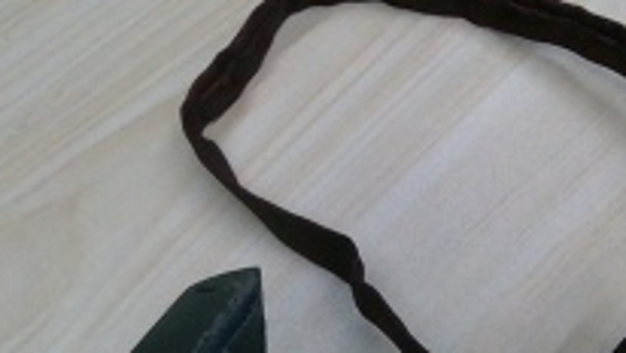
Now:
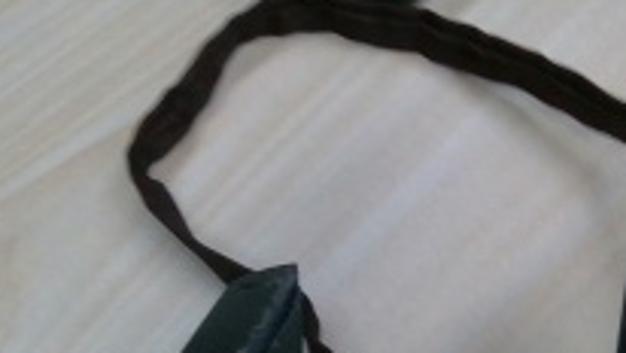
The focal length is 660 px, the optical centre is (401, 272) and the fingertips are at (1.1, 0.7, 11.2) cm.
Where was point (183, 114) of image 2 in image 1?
[235, 77]
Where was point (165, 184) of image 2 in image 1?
[218, 143]
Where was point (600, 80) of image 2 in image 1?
out of view
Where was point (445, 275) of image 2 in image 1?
[487, 225]
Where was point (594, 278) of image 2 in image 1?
out of view
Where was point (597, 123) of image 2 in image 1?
out of view
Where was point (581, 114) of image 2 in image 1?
[625, 69]
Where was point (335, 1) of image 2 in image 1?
out of view
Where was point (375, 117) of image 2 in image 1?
[419, 77]
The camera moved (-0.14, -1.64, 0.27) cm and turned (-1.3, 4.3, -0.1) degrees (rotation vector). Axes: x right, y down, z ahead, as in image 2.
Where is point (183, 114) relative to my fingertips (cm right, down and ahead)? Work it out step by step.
Same point in image 1: (235, 77)
Lens distortion: small
With the camera's turn undone = (235, 77) rotated by (1.3, -4.3, 0.1) degrees = (180, 56)
Disparity in y = 56 - 114 = -58 px
Pixels from centre = 56 - 272 = -216 px
Depth = (focal length · move down - pixels from centre · move ahead) / disparity = (660 · (-1.64) - (-216) · 0.27) / (-58) = (-1082.4 - (-58.32)) / (-58) = -1024.08 / (-58) = 17.7 cm
Right of the camera = (x - centre x) · depth / focal length = (183 - 401) · 17.7 / 660 = -5.8 cm
Down from the camera = (y - centre y) · depth / focal length = (114 - 272) · 17.7 / 660 = -4.2 cm
Offset = (right, down, depth) - fingertips = (-5.8, -4.2, 17.7) - (1.1, 0.7, 11.2) = (-6.9, -4.9, 6.5) cm
Between the fingers? no
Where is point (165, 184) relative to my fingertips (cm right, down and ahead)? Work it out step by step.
Same point in image 1: (218, 143)
Lens distortion: small
With the camera's turn undone = (218, 143) rotated by (1.3, -4.3, 0.1) degrees = (163, 124)
Disparity in y = 124 - 184 = -60 px
Pixels from centre = 124 - 272 = -148 px
Depth = (focal length · move down - pixels from centre · move ahead) / disparity = (660 · (-1.64) - (-148) · 0.27) / (-60) = (-1082.4 - (-39.96)) / (-60) = -1042.44 / (-60) = 17.4 cm
Right of the camera = (x - centre x) · depth / focal length = (165 - 401) · 17.4 / 660 = -6.2 cm
Down from the camera = (y - centre y) · depth / focal length = (184 - 272) · 17.4 / 660 = -2.3 cm
Offset = (right, down, depth) - fingertips = (-6.2, -2.3, 17.4) - (1.1, 0.7, 11.2) = (-7.3, -3.0, 6.2) cm
Between the fingers? no
